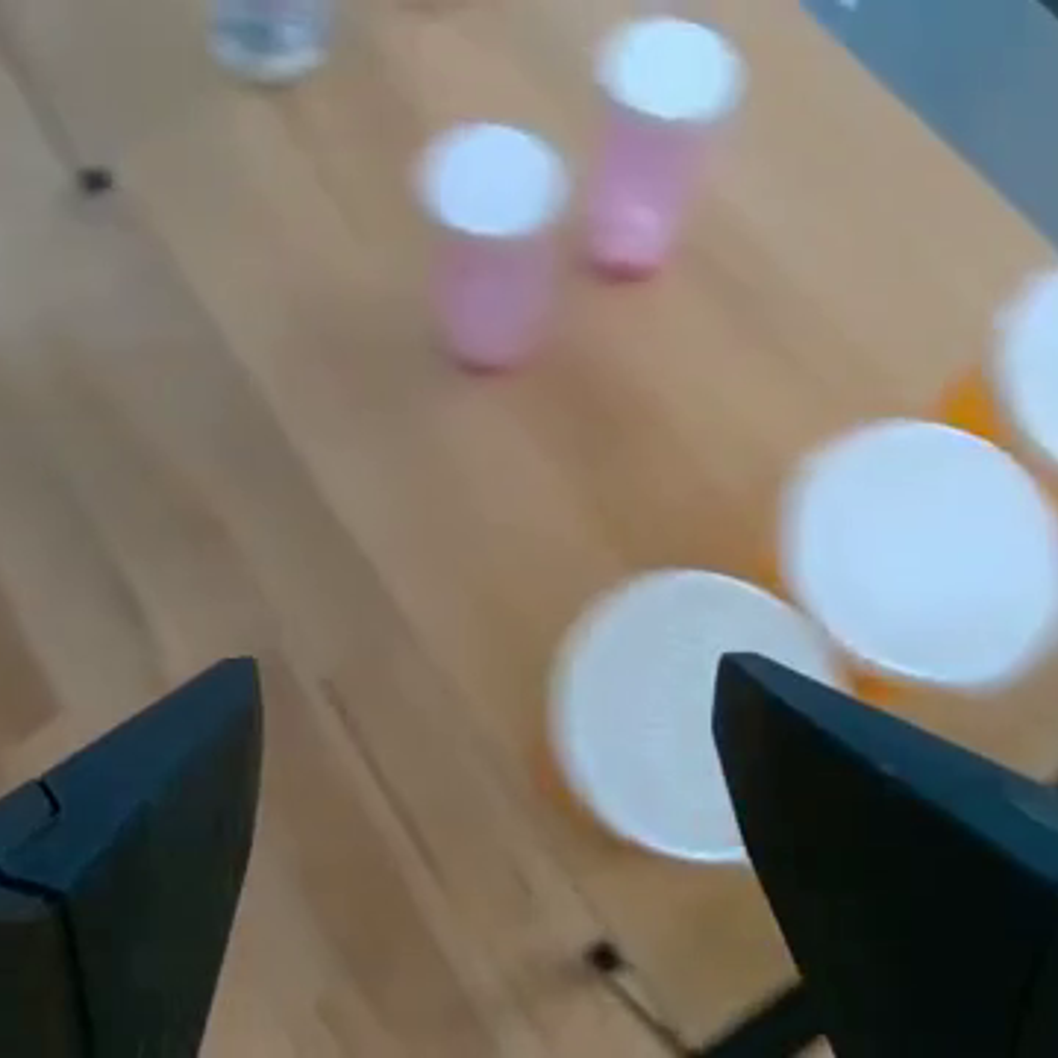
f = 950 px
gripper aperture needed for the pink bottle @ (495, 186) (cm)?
Approximately 2.4 centimeters.

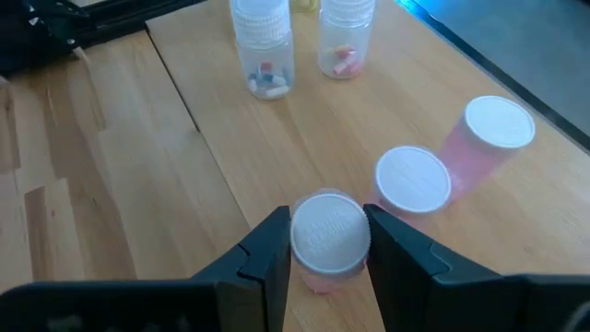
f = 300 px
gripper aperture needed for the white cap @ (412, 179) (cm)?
Approximately 2.6 centimeters.

